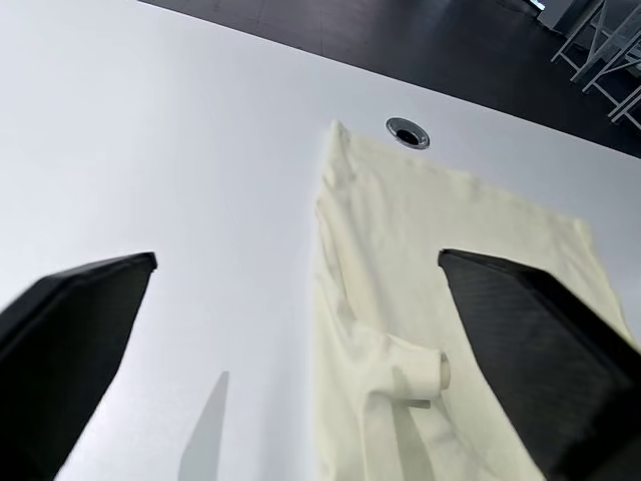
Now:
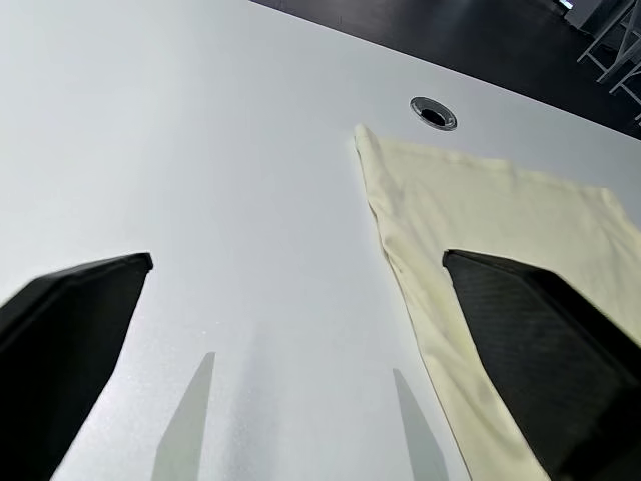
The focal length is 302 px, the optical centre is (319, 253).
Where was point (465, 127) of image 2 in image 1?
[437, 145]
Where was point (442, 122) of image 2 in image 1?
[415, 141]
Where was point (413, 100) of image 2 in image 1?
[388, 121]
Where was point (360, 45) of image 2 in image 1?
[337, 68]
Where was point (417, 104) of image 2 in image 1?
[392, 125]
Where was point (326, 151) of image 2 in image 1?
[308, 177]
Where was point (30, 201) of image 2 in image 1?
[37, 242]
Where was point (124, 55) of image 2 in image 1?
[114, 90]
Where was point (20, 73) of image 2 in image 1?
[15, 113]
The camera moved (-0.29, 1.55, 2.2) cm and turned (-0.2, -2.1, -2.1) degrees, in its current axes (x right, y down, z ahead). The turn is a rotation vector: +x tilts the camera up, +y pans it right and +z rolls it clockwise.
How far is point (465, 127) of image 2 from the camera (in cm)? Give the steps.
In image 1: (437, 145)
Lens distortion: small
Corrected for the turn = (437, 145) rotated by (0.2, 2.1, 2.1) degrees = (454, 147)
Disparity in y = 147 - 127 = 20 px
Pixels from centre = 147 - 253 = -106 px
Depth = (focal length * move down - pixels from centre * move ahead) / disparity = (302 * 1.55 - (-106) * 2.2) / 20 = (468.1 - (-233.2)) / 20 = 701.3 / 20 = 35.1 cm
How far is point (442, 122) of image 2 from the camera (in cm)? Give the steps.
In image 1: (415, 141)
Lens distortion: small
Corrected for the turn = (415, 141) rotated by (0.2, 2.1, 2.1) degrees = (432, 142)
Disparity in y = 142 - 122 = 20 px
Pixels from centre = 142 - 253 = -111 px
Depth = (focal length * move down - pixels from centre * move ahead) / disparity = (302 * 1.55 - (-111) * 2.2) / 20 = (468.1 - (-244.2)) / 20 = 712.3 / 20 = 35.6 cm
